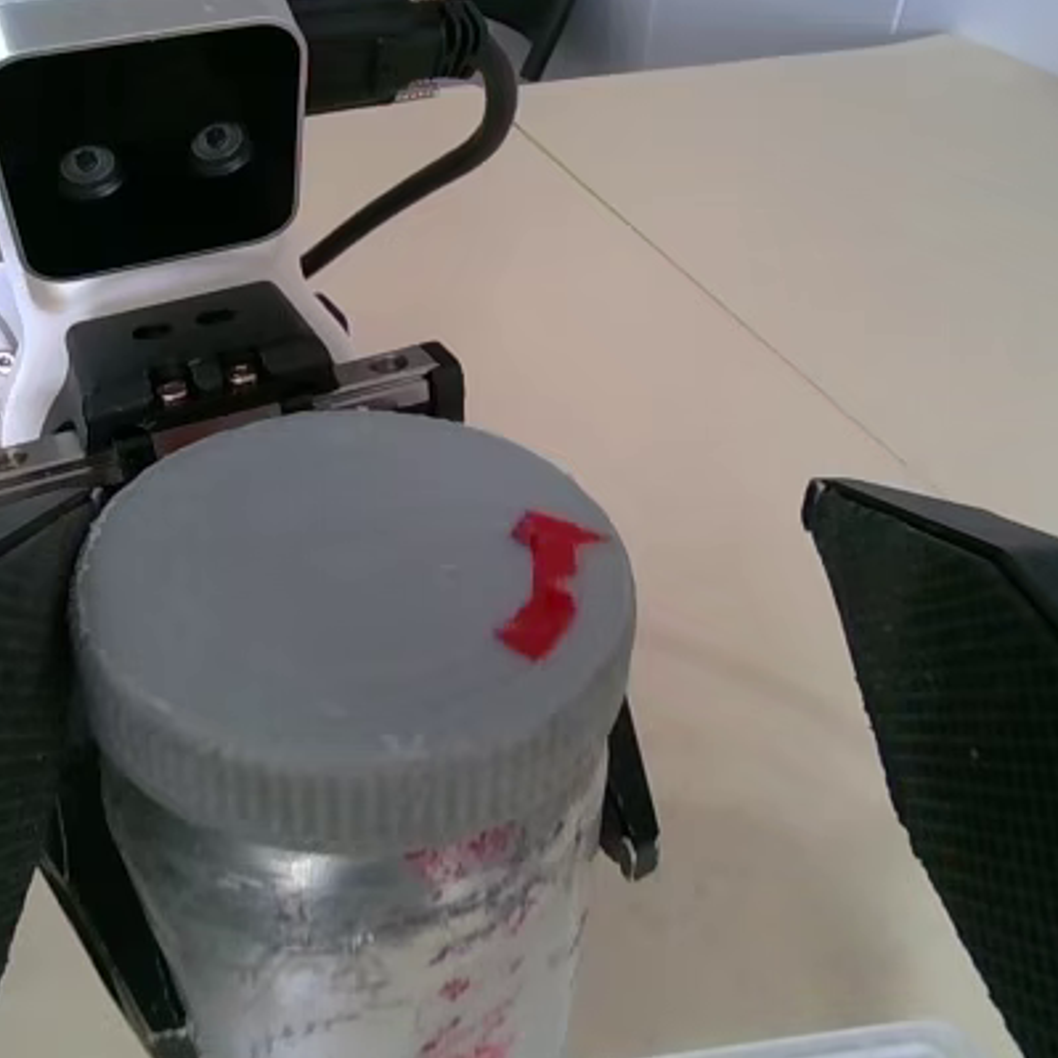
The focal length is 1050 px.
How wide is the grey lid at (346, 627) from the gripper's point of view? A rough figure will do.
Looks like 4 cm.

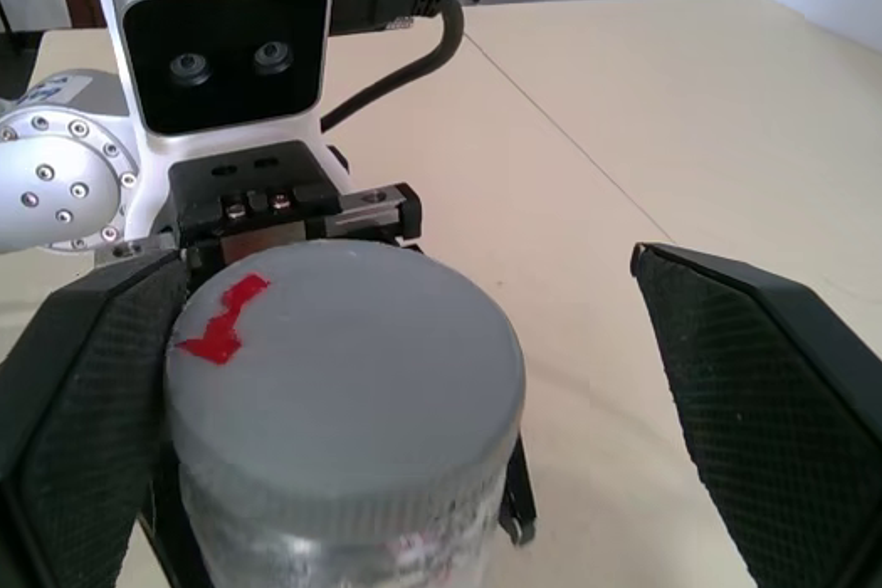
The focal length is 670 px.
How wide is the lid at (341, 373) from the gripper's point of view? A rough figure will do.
Looks like 4 cm.

